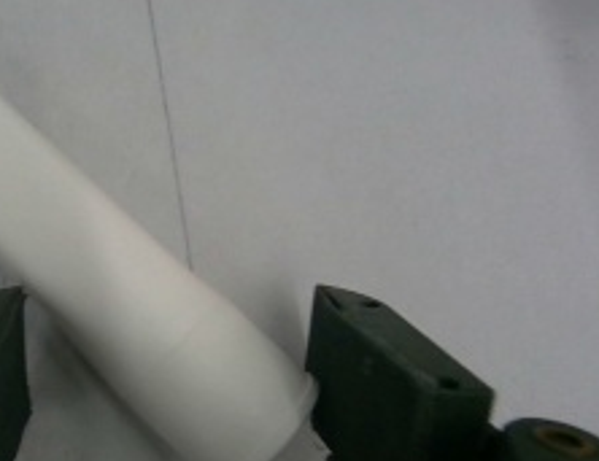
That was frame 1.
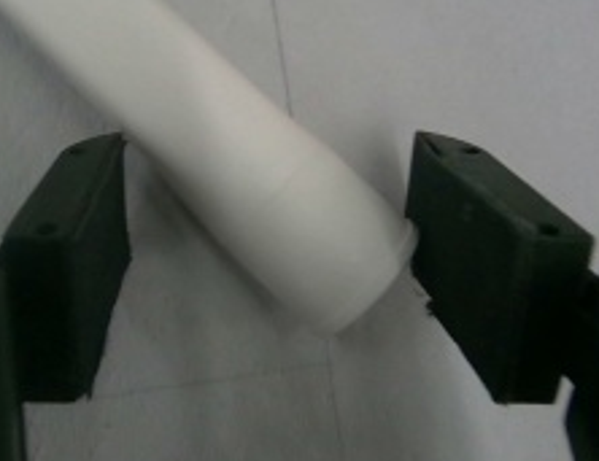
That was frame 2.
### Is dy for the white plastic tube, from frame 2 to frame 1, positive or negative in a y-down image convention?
Positive.

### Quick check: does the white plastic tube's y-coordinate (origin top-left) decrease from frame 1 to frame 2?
Yes.

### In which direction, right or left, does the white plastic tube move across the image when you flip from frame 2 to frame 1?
Left.

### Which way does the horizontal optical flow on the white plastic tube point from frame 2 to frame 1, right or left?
Left.

